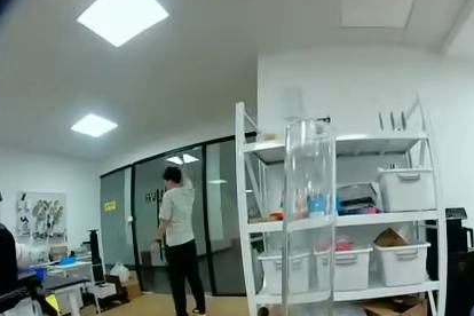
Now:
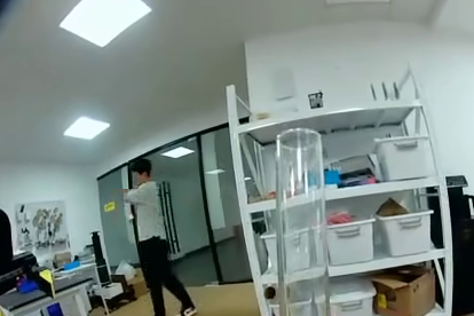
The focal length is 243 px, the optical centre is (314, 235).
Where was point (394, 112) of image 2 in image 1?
[399, 142]
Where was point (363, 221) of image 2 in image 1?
[360, 250]
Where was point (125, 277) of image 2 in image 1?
[119, 279]
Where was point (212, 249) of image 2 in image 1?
[208, 258]
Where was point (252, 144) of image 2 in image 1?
[256, 163]
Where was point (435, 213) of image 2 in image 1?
[432, 245]
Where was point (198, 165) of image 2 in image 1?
[201, 173]
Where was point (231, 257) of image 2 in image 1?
[227, 268]
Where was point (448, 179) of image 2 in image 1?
[447, 211]
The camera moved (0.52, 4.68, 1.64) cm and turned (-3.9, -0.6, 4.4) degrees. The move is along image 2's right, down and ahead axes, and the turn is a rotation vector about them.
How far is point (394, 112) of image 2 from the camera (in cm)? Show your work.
Match in image 1: (399, 142)
Lens distortion: too large to triangulate
Estimated depth ~ 131.9 cm
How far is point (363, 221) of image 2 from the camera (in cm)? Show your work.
Match in image 1: (360, 250)
Lens distortion: small
Without the rotation = (360, 250) rotated by (3.9, 0.6, -4.4) degrees = (363, 230)
Shift in y = 230 - 221 = 9 px, too small to triangulate
Estimated depth ~ 124.8 cm
